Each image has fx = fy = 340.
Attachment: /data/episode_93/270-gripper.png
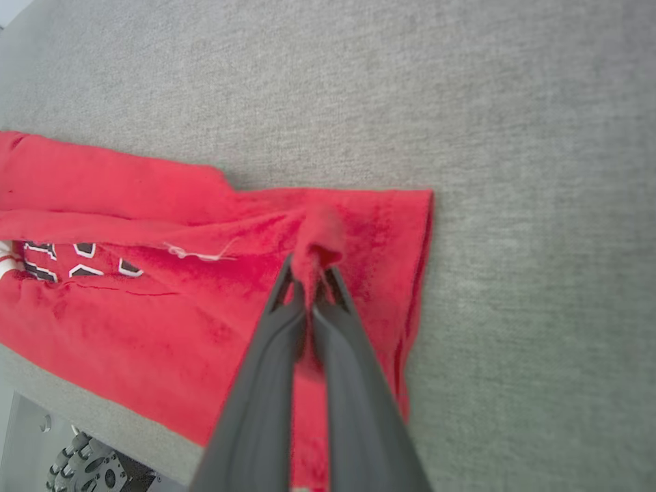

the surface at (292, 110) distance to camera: 6 inches
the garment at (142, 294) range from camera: 7 inches
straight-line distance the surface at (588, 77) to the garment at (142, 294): 8 inches
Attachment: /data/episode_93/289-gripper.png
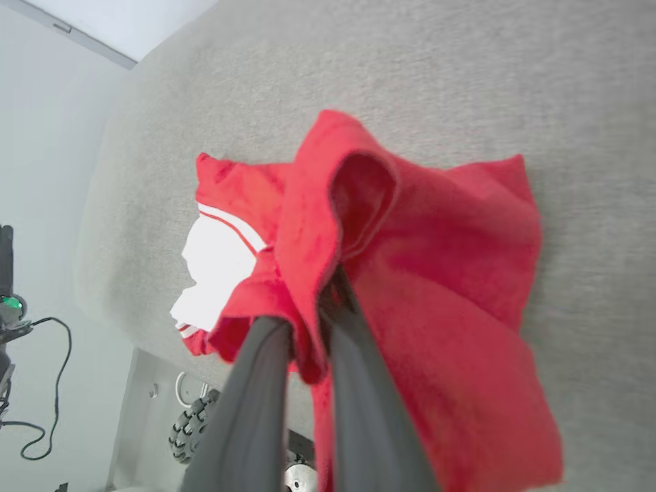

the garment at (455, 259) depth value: 7 inches
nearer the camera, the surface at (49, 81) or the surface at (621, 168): the surface at (621, 168)
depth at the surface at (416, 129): 9 inches
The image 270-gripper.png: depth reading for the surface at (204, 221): 6 inches
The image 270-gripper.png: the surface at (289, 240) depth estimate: 5 inches
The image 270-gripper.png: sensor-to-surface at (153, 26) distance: 8 inches
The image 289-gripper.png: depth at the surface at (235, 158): 13 inches
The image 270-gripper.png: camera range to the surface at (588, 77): 4 inches
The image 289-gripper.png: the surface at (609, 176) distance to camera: 6 inches
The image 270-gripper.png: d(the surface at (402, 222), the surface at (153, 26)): 9 inches
